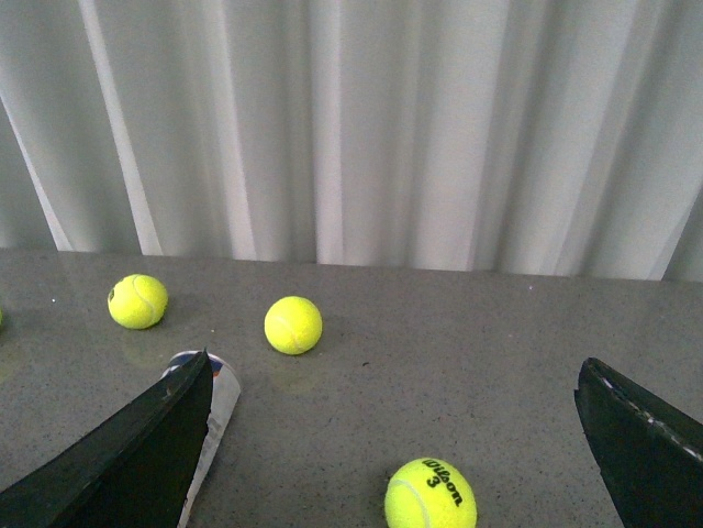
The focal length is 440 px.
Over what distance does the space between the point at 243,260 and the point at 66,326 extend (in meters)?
0.273

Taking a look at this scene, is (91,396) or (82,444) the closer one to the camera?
(82,444)

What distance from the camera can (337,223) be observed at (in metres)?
0.682

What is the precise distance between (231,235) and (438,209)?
13.51 inches

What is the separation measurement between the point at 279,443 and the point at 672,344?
509 mm

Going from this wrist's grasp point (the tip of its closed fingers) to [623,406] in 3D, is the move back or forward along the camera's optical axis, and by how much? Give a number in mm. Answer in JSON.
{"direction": "back", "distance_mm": 18}

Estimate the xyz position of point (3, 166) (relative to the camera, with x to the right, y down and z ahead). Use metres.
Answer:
(-0.562, -0.166, 0.700)

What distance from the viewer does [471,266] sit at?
0.732 metres

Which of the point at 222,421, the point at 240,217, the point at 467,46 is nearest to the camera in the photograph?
the point at 222,421

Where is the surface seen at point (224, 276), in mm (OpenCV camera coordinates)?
(-201, 12, 691)

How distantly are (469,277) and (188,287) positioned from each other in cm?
43.8

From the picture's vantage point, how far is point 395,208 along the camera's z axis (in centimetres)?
71.2

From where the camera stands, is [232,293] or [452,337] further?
[232,293]

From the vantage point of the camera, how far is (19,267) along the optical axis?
2.316 feet

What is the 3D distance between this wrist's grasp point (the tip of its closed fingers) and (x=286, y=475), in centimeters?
33.6

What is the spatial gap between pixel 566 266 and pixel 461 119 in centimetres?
31.6

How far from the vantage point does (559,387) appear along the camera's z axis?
1.609ft

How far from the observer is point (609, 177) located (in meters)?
0.662

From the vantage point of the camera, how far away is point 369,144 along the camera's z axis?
627mm

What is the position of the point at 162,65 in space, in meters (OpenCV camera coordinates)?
(-0.264, -0.283, 0.603)

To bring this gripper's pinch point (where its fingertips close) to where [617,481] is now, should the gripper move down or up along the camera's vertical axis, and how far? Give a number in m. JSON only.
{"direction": "down", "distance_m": 0.020}

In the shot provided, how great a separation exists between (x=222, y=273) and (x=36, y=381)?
0.284m

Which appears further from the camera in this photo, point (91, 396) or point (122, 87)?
point (122, 87)

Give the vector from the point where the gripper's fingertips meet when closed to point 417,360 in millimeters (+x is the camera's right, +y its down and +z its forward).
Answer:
(71, 87, 426)

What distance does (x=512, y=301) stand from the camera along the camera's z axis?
642 millimetres

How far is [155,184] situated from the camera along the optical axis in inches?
26.58

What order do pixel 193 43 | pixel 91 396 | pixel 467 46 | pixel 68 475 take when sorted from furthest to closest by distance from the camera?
pixel 193 43 > pixel 467 46 > pixel 91 396 > pixel 68 475
